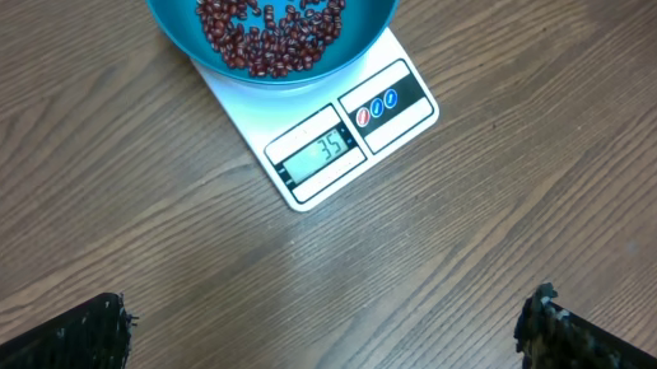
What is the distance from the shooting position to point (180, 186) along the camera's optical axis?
335mm

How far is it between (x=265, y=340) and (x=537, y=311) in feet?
0.91

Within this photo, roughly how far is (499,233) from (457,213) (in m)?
0.04

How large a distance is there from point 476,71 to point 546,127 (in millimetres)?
84

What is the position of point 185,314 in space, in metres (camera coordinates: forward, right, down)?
(0.327, -0.112, 0.102)

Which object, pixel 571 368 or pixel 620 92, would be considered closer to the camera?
pixel 571 368

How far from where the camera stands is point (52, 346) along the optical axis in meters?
0.07

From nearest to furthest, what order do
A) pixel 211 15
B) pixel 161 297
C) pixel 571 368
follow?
pixel 571 368, pixel 211 15, pixel 161 297

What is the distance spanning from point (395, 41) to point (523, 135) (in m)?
0.15

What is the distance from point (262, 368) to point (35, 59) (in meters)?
0.31

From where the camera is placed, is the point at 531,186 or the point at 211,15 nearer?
the point at 211,15

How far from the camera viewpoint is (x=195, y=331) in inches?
12.89

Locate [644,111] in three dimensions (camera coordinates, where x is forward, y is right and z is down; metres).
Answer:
(0.394, 0.308, -0.071)

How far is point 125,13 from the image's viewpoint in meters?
0.34

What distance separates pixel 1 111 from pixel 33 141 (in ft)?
0.12

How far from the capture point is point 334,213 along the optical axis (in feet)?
1.14

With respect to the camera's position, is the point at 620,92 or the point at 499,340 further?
the point at 620,92

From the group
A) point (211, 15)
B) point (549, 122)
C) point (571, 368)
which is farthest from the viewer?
point (549, 122)

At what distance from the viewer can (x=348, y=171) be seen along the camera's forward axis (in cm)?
33.8

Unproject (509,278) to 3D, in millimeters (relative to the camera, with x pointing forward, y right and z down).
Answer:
(364, 159, 82)

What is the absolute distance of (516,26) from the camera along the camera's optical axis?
38.4 centimetres

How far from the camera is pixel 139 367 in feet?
1.05

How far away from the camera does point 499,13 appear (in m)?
0.38
